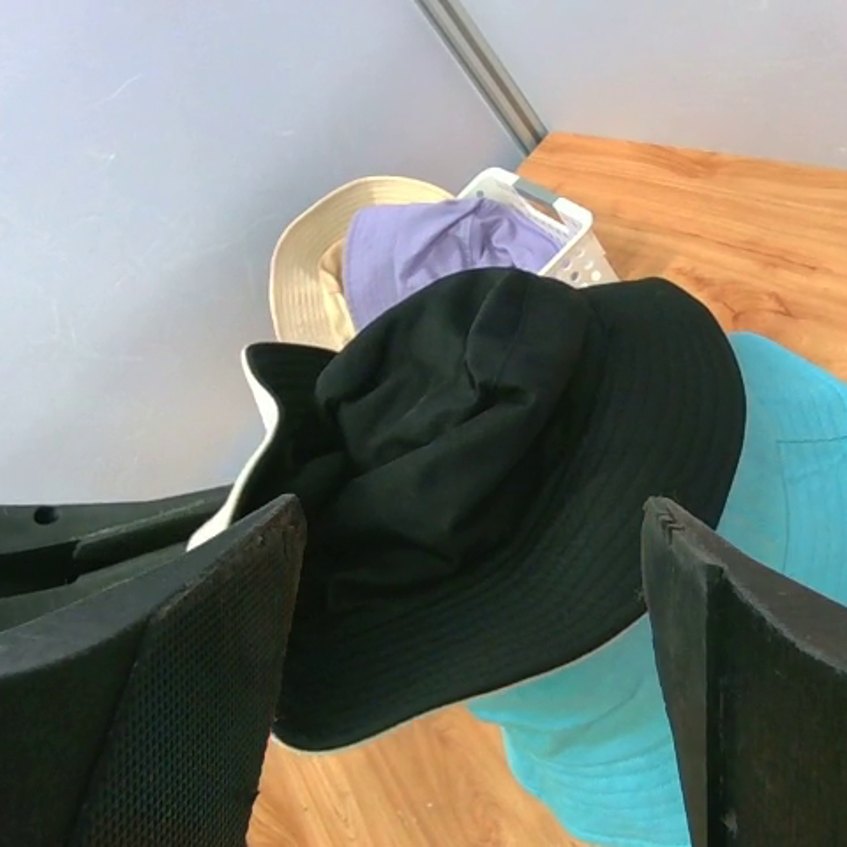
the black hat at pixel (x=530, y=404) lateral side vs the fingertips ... right
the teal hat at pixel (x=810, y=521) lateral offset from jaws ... 12.6 cm right
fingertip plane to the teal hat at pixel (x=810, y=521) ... 8.1 cm
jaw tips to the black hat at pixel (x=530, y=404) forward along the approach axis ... 7.0 cm
